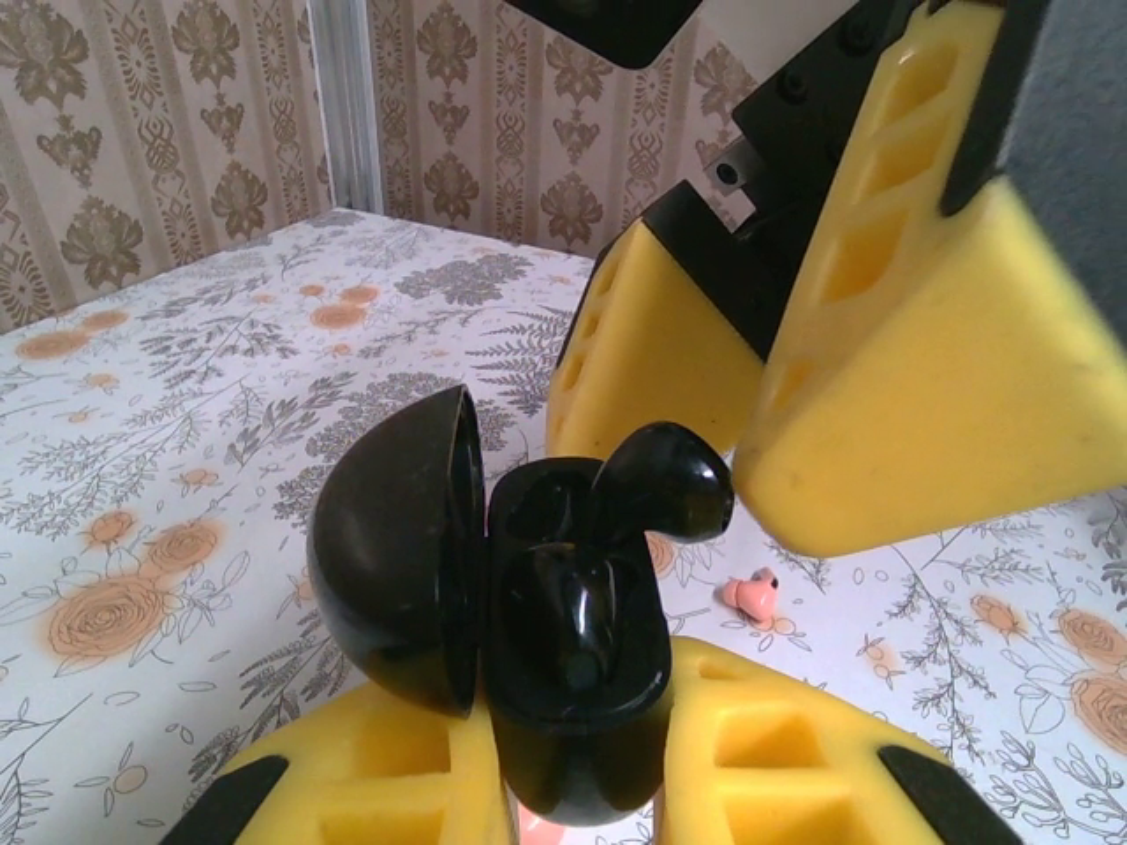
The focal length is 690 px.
Of the glossy black earbud @ (x=662, y=483) and the lid @ (x=397, y=529), the narrower object in reality is the glossy black earbud.
from the camera's view, the lid @ (x=397, y=529) is, relative to the glossy black earbud @ (x=662, y=483), on the left.
Carrying the black charging case @ (x=460, y=599) to the glossy black earbud @ (x=662, y=483) means a horizontal move to the right in the frame.
